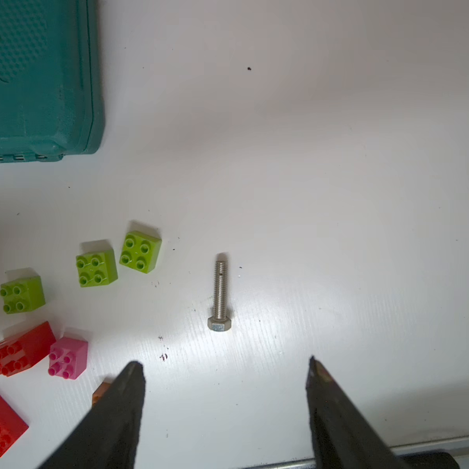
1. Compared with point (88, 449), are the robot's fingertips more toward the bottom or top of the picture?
top
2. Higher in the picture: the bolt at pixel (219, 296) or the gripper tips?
the bolt at pixel (219, 296)
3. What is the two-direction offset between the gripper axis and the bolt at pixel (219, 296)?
left by 5 millimeters, down by 91 millimeters
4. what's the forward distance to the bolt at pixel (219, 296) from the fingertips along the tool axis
approx. 152 millimeters
